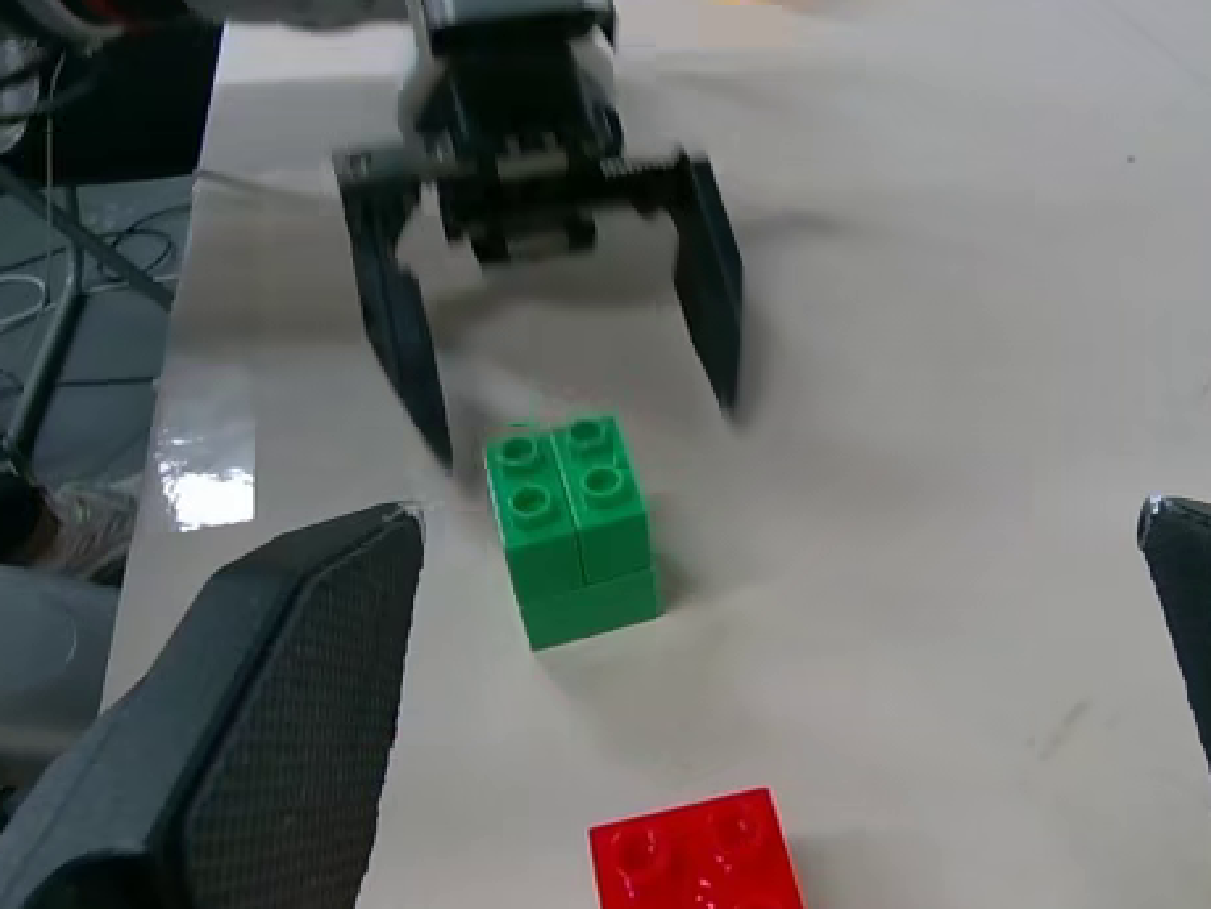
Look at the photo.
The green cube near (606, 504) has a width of 1.4 cm.
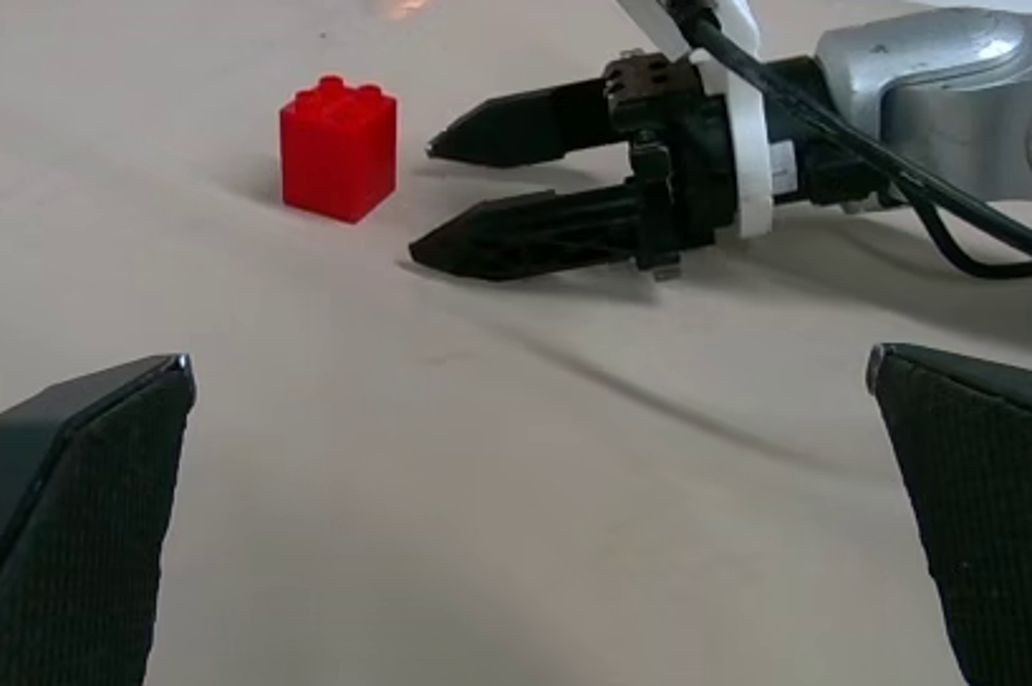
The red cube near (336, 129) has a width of 3.9 cm.
